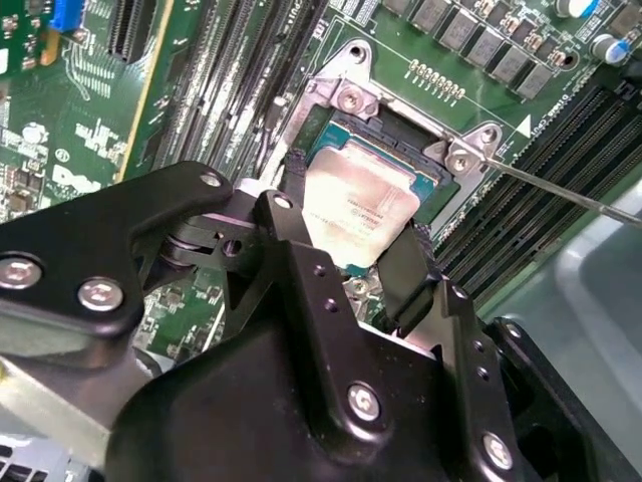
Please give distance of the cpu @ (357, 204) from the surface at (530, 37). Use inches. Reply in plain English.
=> It's about 3.0 inches.
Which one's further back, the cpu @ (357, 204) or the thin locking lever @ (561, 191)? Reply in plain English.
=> The cpu is the more distant one.
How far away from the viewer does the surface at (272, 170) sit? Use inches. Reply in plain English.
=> That's 6.1 inches.
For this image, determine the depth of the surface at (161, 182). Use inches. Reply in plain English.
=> It's 3.7 inches away.
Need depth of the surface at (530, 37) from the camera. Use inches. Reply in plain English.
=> The surface at (530, 37) sits about 4.9 inches away.
